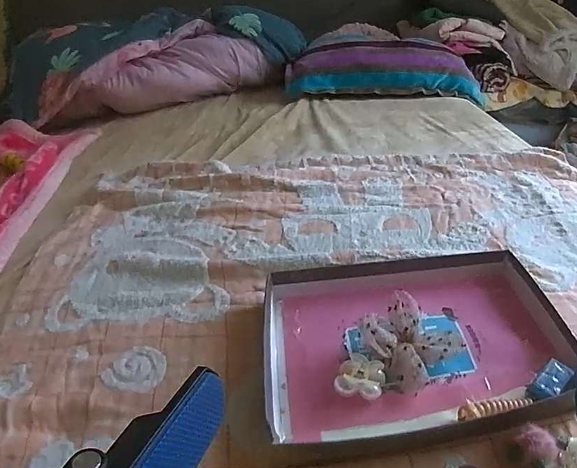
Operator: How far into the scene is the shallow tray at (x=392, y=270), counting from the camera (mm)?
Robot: I'd estimate 501 millimeters.
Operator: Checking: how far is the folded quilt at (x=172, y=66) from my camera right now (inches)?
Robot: It's 49.6 inches away.
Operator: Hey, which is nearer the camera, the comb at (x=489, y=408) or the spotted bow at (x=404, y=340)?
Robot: Going with the comb.
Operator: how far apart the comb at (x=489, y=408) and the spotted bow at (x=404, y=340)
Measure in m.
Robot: Estimated: 0.111 meters.
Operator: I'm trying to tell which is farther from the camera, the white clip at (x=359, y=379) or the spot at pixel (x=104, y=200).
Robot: The spot at pixel (x=104, y=200) is further.
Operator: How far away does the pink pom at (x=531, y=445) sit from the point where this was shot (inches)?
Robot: 11.0 inches or so.
